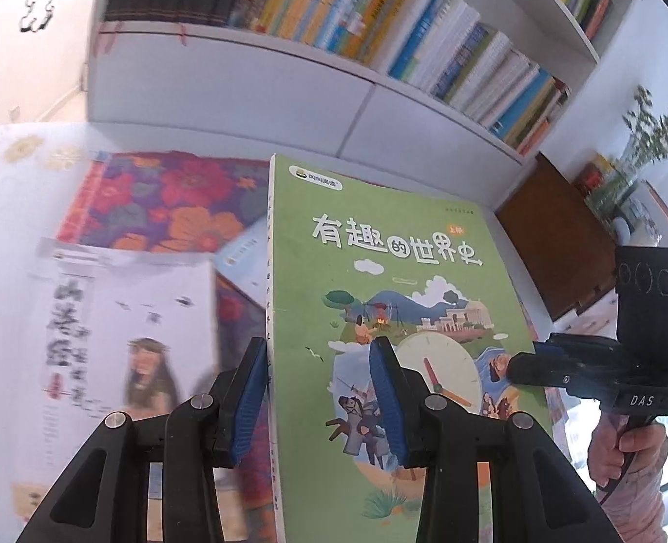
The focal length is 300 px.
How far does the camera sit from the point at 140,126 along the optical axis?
385 millimetres

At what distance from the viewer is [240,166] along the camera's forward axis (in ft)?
1.35

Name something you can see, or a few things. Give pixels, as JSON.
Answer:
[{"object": "green book", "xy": [395, 332]}]

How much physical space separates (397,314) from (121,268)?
20.2 cm

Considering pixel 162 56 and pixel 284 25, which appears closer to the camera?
pixel 162 56

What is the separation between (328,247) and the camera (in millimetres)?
140

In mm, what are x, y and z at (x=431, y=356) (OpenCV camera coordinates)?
(51, 44, 146)

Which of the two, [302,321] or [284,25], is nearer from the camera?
[302,321]

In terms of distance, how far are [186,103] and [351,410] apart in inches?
19.70

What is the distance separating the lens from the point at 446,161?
0.61m

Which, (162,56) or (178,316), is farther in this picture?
(162,56)

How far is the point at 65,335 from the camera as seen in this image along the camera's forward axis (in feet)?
0.46

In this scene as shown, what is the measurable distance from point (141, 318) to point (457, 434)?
0.21 metres

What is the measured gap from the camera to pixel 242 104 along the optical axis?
0.43 metres

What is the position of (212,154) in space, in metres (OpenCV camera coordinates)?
(-0.186, -0.182, 0.411)

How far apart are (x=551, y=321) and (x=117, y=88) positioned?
3.271 ft

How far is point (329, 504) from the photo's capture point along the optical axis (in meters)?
0.09

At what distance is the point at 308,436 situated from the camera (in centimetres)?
10.6
